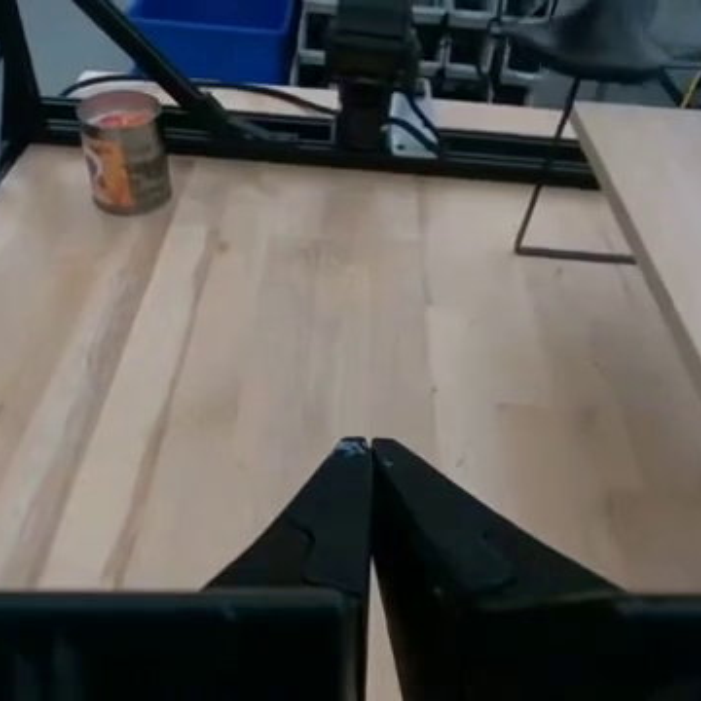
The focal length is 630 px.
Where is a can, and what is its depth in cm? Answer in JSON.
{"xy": [125, 148], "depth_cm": 56.0}
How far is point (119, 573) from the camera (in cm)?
36.3
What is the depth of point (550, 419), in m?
0.455
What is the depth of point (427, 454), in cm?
43.1
